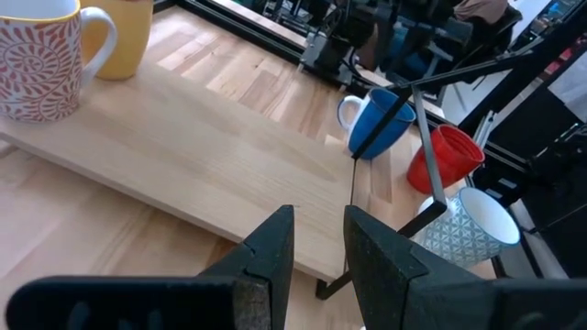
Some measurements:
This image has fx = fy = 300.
Which is farther from the tips of the gripper's fingers, the white handle at <93, 14> or the blue mug at <380, 99>? blue mug
If the red-and-white patterned mug at <43, 74> were picked up and set down at the blue mug at <380, 99>, which way would it have moved across the image: left or right? right
Along the camera's depth axis, is the red-and-white patterned mug at <43, 74> farther or closer than the blue mug at <380, 99>? closer
For the red-and-white patterned mug at <43, 74> to reach the white handle at <93, 14>, which vertical direction in the image does it need to move? up
